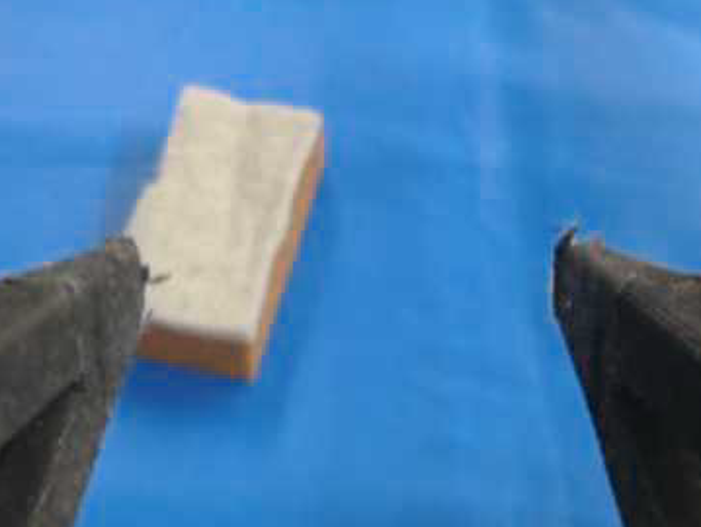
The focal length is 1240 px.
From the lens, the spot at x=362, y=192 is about 508 millimeters away.
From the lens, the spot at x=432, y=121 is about 535 millimeters away.
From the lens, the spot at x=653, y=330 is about 127 millimeters away.
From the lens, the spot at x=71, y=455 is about 141 millimeters away.
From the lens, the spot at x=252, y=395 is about 445 millimeters away.
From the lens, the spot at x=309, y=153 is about 479 millimeters away.
